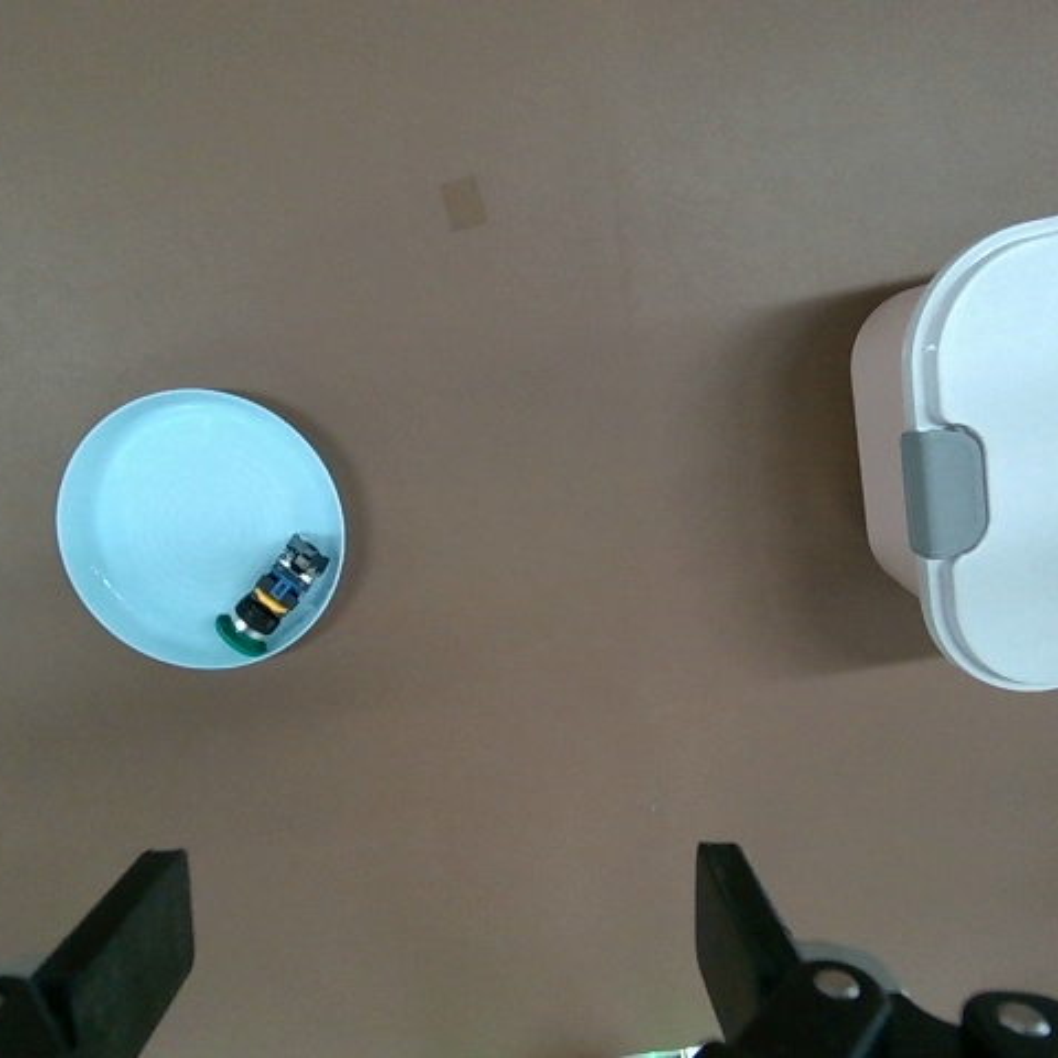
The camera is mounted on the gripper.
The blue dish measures 187 mm across.
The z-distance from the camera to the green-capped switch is 542 mm.
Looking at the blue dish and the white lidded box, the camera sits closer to the white lidded box.
